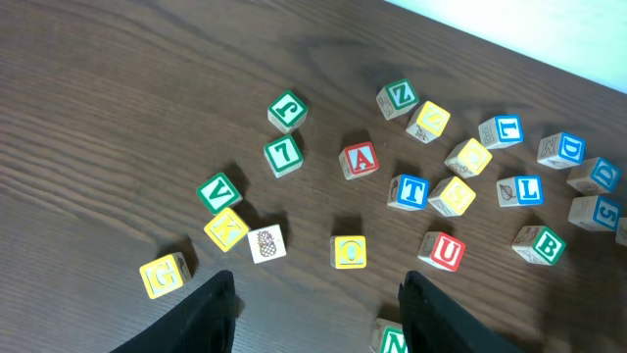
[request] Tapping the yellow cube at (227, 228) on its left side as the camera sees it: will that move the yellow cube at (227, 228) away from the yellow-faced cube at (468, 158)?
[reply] no
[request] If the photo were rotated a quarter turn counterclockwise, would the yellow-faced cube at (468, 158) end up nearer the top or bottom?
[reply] top
